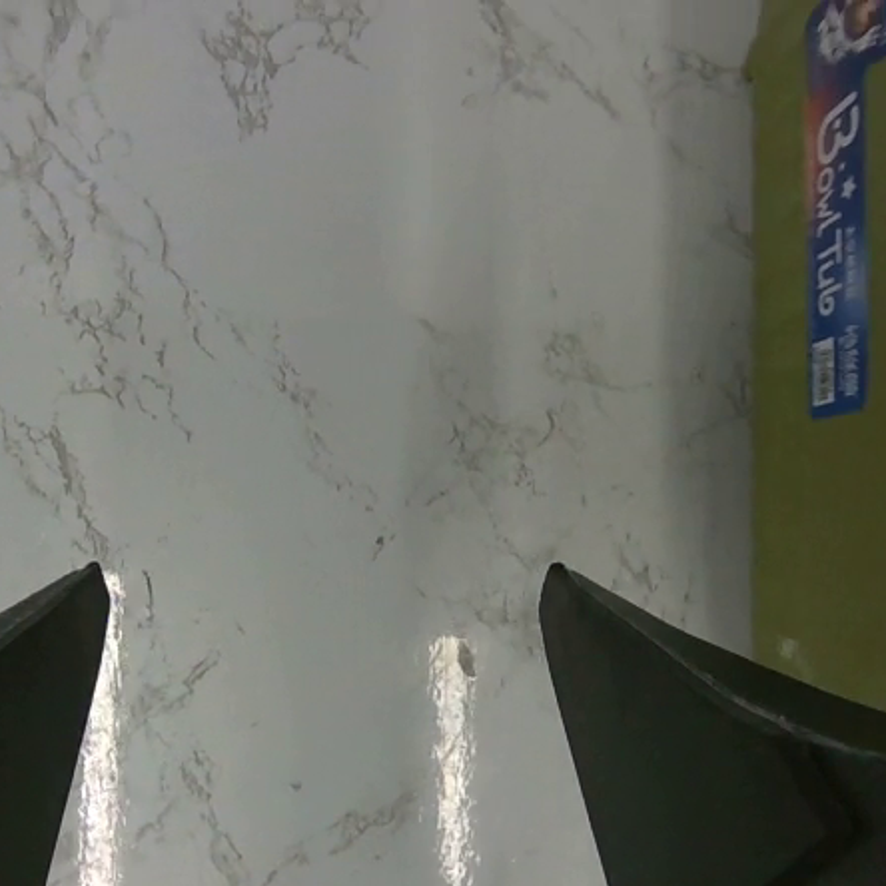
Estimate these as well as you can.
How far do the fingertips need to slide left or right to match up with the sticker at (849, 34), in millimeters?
146 millimeters right
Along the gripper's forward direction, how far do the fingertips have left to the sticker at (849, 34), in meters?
0.150 meters
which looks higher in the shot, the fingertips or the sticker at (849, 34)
the sticker at (849, 34)
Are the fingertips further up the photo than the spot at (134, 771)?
yes
